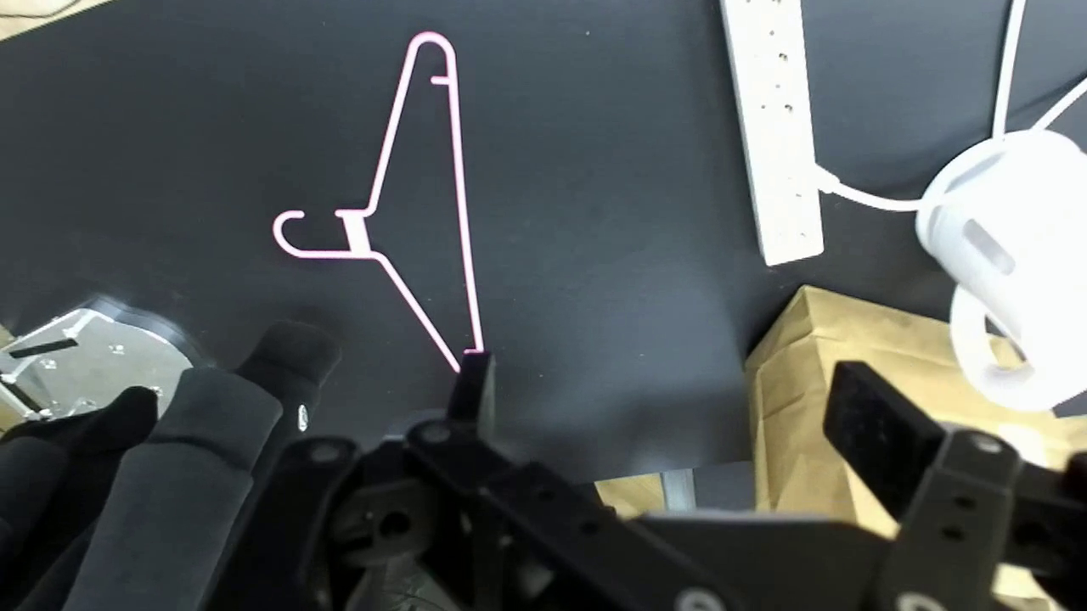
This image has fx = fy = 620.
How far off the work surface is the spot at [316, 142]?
0.0 inches
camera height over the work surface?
21.1 inches
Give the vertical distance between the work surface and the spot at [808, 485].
8.7 inches
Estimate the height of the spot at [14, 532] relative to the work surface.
12.2 inches
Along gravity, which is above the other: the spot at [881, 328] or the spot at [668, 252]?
the spot at [881, 328]
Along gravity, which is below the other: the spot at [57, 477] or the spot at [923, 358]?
the spot at [923, 358]
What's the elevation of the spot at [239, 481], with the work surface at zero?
10.9 inches
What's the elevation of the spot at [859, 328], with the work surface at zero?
2.2 inches
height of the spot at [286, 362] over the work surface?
4.6 inches
